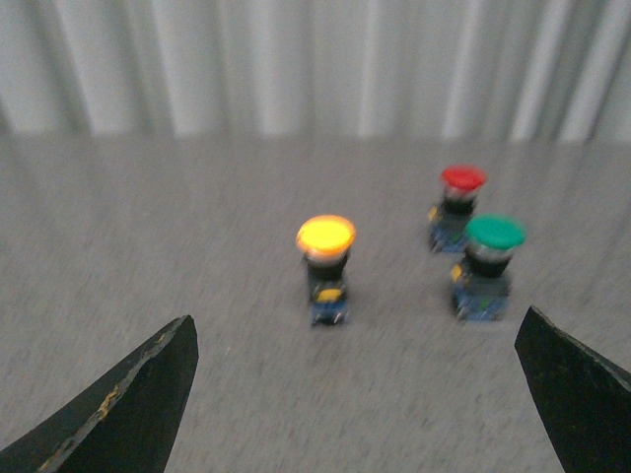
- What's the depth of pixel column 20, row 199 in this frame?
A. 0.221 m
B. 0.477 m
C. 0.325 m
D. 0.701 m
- B
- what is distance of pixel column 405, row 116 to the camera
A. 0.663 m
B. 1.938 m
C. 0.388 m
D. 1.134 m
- A
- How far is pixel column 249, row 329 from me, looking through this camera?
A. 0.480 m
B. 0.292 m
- B
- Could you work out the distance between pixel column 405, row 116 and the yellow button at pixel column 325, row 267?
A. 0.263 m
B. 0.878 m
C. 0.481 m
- C
